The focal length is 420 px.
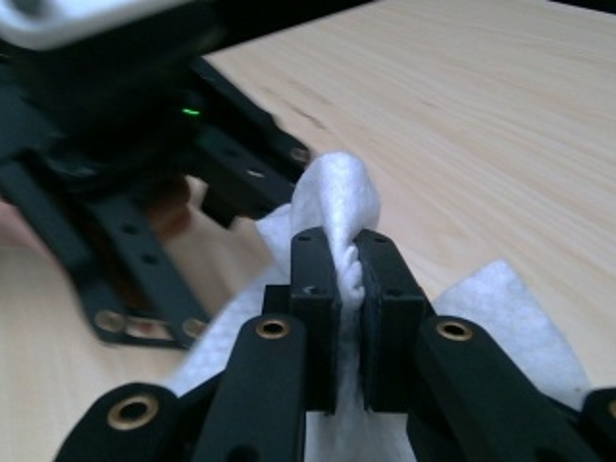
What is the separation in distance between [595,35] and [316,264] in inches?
17.14

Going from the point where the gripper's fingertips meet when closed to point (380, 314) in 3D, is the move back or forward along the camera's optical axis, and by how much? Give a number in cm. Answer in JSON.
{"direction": "back", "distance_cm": 3.8}

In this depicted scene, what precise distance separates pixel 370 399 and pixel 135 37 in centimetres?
9.3

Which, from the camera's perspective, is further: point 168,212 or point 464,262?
point 464,262

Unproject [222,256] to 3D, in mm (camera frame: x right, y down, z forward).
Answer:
(-46, 14, 223)

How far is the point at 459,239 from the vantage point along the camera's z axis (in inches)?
8.58

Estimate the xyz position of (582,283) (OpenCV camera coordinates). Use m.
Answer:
(0.125, 0.024, 0.193)

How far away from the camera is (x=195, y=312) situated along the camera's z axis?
0.374ft

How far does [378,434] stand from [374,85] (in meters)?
0.314

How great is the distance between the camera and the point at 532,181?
0.807ft

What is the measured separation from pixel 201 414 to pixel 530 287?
177mm

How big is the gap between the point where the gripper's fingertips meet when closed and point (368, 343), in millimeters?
36

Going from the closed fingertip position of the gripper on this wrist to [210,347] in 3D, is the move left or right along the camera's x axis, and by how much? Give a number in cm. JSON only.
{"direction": "left", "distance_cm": 2.8}

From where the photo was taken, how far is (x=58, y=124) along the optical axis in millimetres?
108

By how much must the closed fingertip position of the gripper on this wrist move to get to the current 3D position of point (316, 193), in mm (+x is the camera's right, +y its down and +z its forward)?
(-3, -17, 5)

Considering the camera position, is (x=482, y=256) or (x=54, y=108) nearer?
(x=54, y=108)

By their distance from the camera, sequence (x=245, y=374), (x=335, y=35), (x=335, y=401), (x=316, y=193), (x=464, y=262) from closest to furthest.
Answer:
(x=245, y=374), (x=335, y=401), (x=316, y=193), (x=464, y=262), (x=335, y=35)

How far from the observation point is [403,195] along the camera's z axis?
0.811ft

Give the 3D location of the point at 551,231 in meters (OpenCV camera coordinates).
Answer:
(0.125, 0.001, 0.217)

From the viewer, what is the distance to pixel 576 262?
0.202m

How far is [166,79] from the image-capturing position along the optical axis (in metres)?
0.117

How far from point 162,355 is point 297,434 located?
0.150 meters

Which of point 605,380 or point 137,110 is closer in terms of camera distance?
point 137,110

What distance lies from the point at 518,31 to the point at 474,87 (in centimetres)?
12.9

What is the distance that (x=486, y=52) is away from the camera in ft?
1.240

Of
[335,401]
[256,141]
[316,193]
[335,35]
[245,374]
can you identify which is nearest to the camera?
[245,374]

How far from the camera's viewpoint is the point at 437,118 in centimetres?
30.4
